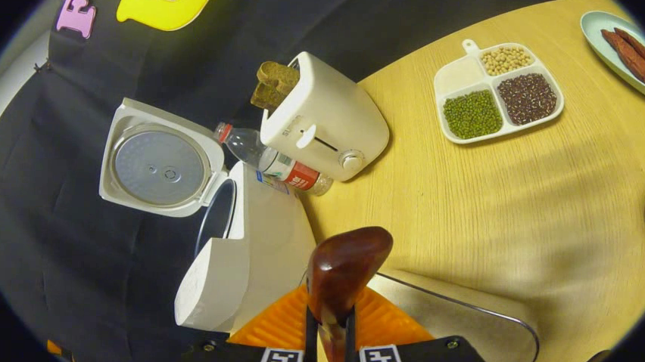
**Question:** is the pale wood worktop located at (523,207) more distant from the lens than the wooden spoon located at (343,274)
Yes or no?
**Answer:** yes

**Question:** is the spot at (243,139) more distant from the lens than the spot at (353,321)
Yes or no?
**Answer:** yes

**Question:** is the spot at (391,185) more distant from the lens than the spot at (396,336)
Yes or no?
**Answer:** yes

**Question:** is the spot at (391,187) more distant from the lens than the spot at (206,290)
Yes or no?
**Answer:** yes

